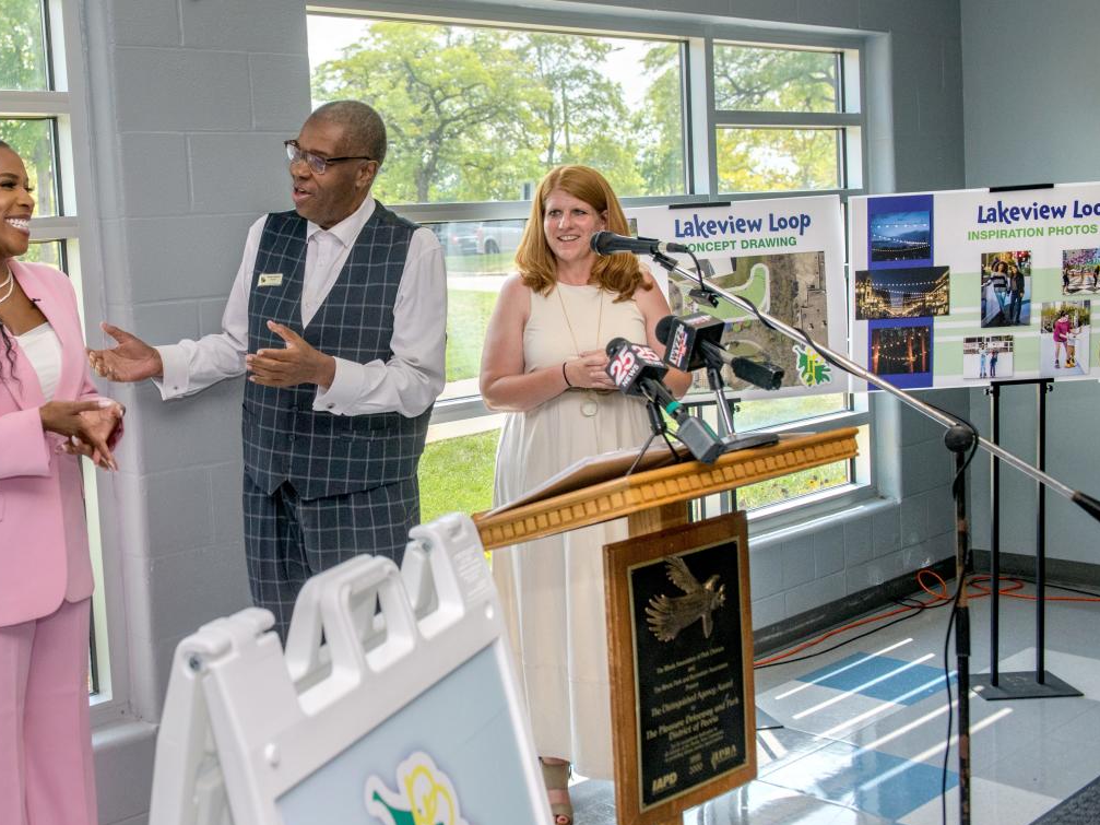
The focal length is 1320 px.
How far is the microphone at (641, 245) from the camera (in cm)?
221.9
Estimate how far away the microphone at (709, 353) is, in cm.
200.4
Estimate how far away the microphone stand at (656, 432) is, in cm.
203.5
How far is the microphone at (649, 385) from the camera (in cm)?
199.3
